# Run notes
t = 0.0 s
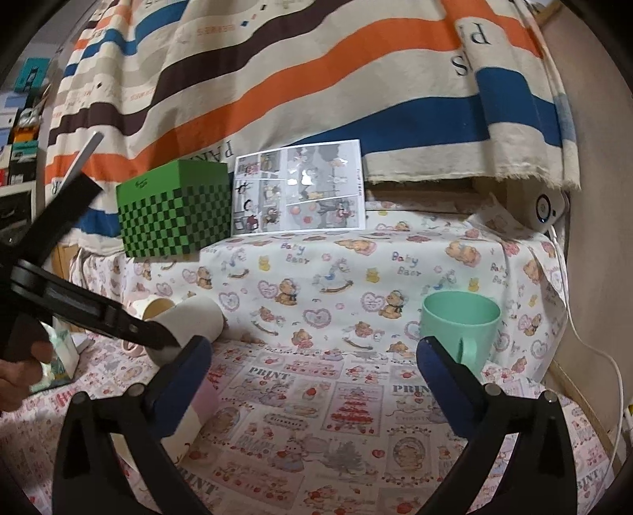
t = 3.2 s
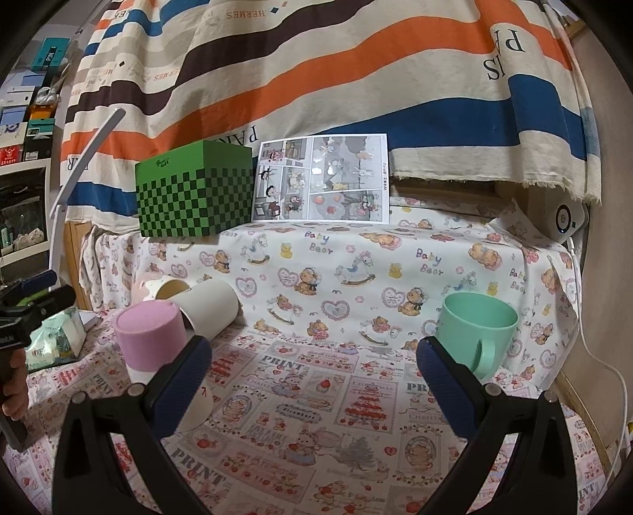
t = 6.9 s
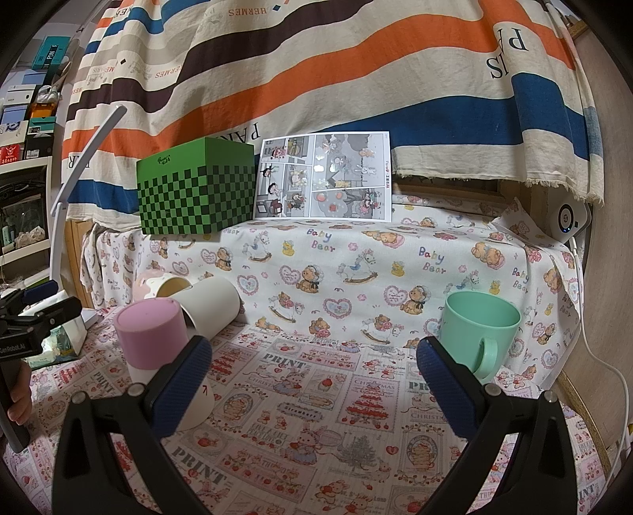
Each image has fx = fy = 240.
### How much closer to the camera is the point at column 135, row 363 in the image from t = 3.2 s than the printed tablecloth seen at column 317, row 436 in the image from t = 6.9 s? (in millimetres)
31

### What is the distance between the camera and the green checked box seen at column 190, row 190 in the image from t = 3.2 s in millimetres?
285

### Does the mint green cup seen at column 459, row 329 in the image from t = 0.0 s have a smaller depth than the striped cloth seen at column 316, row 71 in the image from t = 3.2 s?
yes

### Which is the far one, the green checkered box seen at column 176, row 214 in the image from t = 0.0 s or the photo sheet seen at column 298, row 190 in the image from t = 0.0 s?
photo sheet

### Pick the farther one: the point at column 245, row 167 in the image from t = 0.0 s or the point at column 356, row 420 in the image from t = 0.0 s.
point at column 245, row 167 in the image from t = 0.0 s

